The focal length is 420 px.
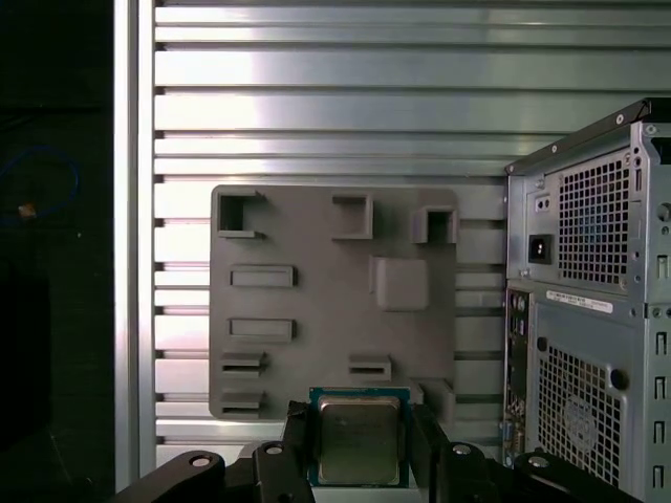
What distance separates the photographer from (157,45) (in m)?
0.374

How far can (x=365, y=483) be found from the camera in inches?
5.92

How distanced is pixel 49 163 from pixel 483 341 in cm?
134.2

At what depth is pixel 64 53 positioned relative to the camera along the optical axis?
1.199 meters

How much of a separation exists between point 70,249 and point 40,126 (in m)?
0.377

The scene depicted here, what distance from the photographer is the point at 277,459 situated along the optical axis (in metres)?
0.102

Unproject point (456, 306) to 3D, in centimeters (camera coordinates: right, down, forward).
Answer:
(10.9, 4.5, 37.6)

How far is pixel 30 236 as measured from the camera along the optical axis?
1222 millimetres

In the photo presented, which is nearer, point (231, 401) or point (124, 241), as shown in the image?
point (231, 401)

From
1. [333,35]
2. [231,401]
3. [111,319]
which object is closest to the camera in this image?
[231,401]

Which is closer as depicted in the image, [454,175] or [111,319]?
[454,175]

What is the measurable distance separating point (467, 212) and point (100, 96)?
1234 mm

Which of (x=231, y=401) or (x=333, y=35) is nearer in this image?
(x=231, y=401)

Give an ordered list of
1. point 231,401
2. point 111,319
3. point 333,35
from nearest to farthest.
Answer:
1. point 231,401
2. point 333,35
3. point 111,319

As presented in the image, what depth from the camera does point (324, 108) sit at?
37.3 centimetres

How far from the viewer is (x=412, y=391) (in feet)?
1.149

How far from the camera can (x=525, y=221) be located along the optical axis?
35.9 cm

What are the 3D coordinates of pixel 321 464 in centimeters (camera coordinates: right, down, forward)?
(-0.5, 7.6, 15.0)

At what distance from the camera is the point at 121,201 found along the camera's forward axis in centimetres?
37.3

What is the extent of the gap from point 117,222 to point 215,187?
10.0 centimetres

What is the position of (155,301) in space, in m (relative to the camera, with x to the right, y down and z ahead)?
(-0.164, 0.041, 0.376)

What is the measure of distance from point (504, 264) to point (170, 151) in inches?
12.61

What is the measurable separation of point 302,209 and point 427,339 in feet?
0.526
